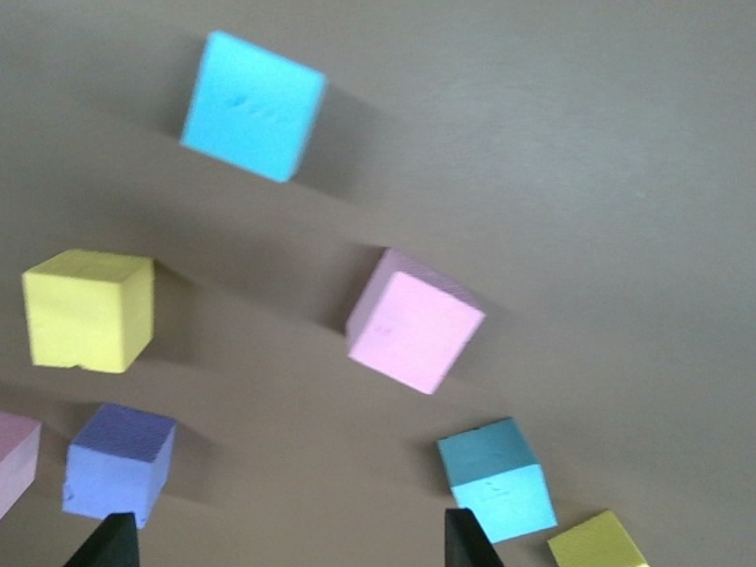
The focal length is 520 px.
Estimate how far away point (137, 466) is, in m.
0.363
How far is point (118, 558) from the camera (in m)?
0.135
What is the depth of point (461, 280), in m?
0.364
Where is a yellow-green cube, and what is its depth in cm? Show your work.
Location: (88, 300)
Endpoints: (27, 311), (153, 311)
Size in pixels = 153 − 27 = 126 px
Actual size ≈ 7.9 cm
Distance from the camera = focal length × actual size / size in pixels = 520 × 7.9 / 126 = 32.6 cm
